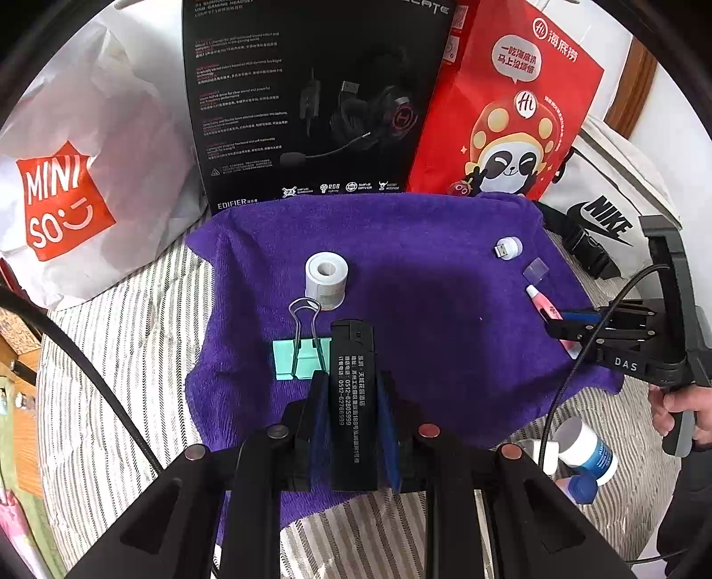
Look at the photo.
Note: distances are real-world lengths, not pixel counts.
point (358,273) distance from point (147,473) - 22 centimeters.
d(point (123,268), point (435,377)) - 27 centimeters.
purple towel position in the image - (426,276)
